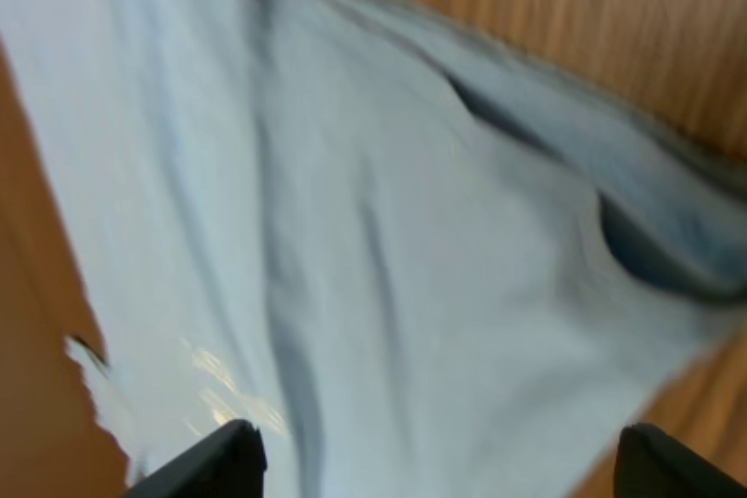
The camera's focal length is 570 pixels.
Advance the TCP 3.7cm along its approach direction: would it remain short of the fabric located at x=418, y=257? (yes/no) yes
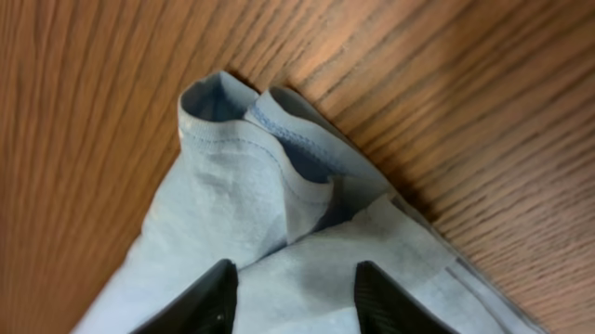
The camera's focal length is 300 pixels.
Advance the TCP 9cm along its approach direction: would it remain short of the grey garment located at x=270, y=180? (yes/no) no
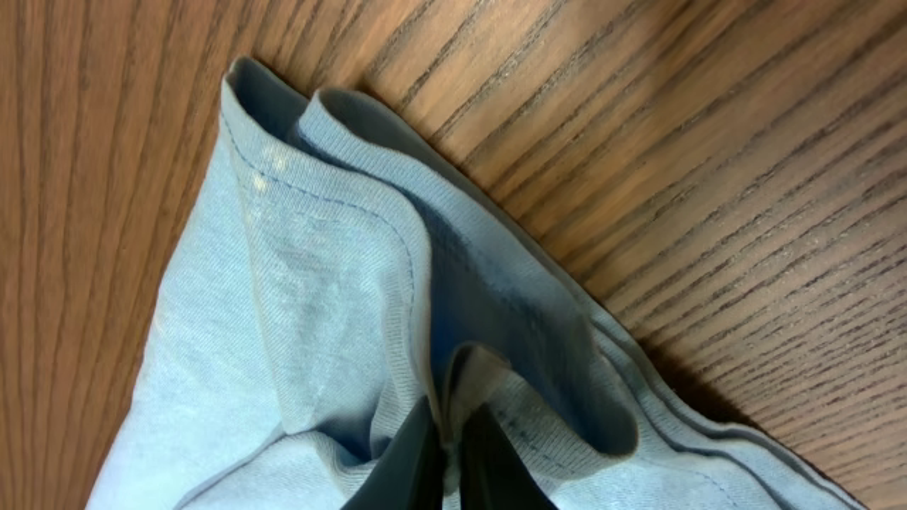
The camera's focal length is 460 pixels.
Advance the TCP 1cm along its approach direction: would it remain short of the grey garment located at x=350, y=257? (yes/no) yes
